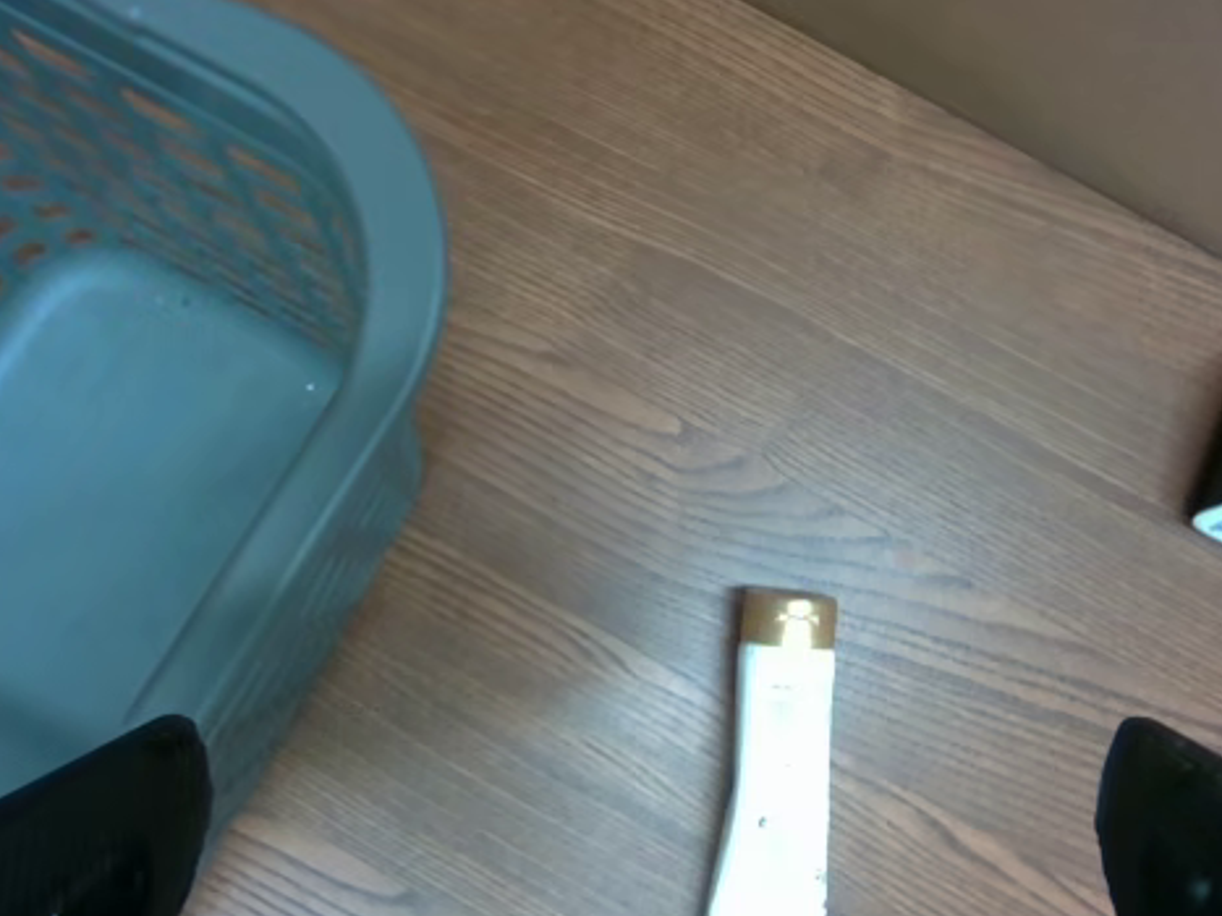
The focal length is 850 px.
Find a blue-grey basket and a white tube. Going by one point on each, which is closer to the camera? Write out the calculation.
Blue-grey basket: at (121, 176), depth ≈ 32.8 cm
White tube: at (773, 857), depth ≈ 42.0 cm
Comparison: 32.8 < 42.0
Answer: blue-grey basket
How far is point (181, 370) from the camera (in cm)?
44.7
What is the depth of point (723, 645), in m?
0.460
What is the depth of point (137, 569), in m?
0.432
